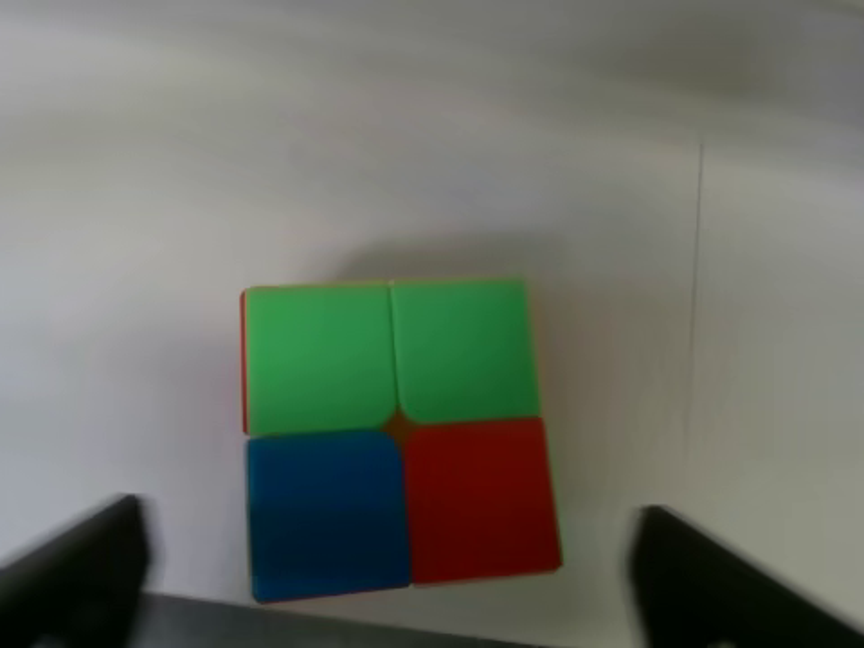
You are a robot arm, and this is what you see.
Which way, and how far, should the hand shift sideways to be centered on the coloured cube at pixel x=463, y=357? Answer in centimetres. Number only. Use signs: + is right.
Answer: 1.3
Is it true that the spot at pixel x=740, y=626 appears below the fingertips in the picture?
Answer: yes
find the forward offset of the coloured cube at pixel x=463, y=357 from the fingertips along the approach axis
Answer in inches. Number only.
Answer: 0.8
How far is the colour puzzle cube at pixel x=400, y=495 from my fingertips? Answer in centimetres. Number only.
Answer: 0.3
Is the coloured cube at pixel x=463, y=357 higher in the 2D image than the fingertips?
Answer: yes
